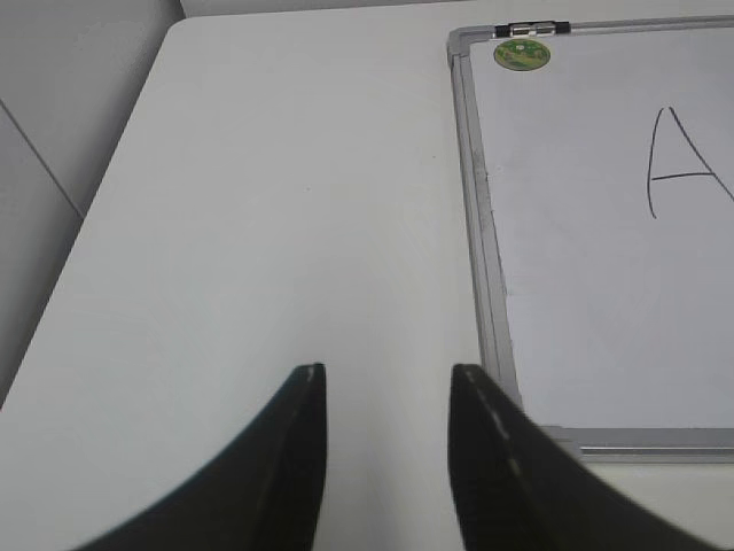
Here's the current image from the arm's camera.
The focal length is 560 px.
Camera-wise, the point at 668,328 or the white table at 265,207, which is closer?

The point at 668,328.

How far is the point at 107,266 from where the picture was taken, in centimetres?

44.4 centimetres.

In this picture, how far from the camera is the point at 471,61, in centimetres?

56.6 centimetres.

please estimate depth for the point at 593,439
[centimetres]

32.8 centimetres.

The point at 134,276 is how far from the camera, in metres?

0.436 metres.

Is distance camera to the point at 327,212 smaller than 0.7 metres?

Yes.

